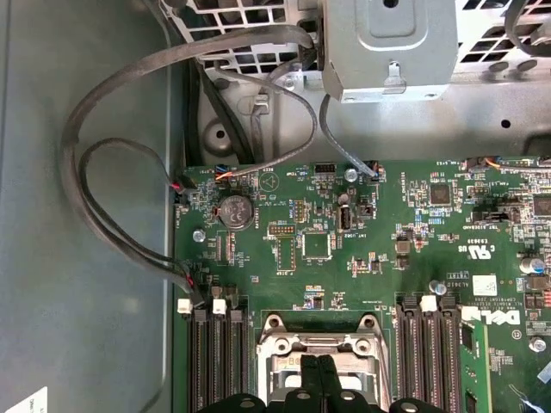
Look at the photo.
Operator: how much farther is the motherboard at pixel column 259, row 268 compared to pixel column 295, row 23
Use mm. Answer in JSON.
Robot: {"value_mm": 40}
Operator: how much farther is pixel column 335, row 272 compared to pixel column 370, row 86
Use mm. Answer in JSON.
Robot: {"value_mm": 76}
Operator: how much farther is pixel column 152, row 105 compared to pixel column 53, row 254
Use mm. Answer in JSON.
Robot: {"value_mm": 78}
Operator: how much farther is pixel column 204, row 120 compared to pixel column 451, row 290
Use mm. Answer in JSON.
Robot: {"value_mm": 41}
Operator: How far is pixel column 53, row 254 located from the motherboard at pixel column 259, row 268, in mm? Answer in JSON.
Robot: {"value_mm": 116}
Operator: Pixel column 152, row 105 is how far from pixel column 204, row 120, in mm? Answer in JSON.
Robot: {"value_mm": 48}
